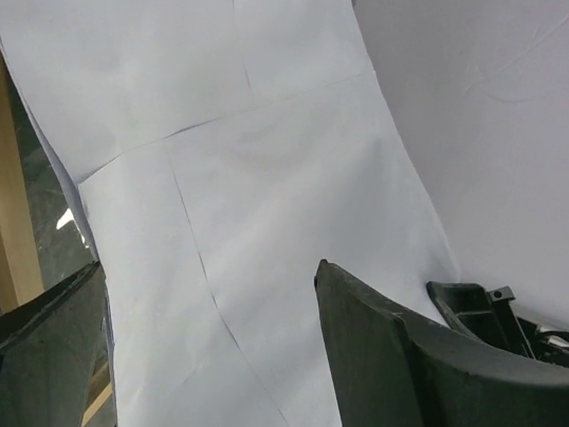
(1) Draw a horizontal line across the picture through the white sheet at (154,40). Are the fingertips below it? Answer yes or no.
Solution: Yes.
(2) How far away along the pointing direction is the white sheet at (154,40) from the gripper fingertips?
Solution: Approx. 11 cm.
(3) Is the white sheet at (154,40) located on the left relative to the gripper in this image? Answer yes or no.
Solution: Yes.
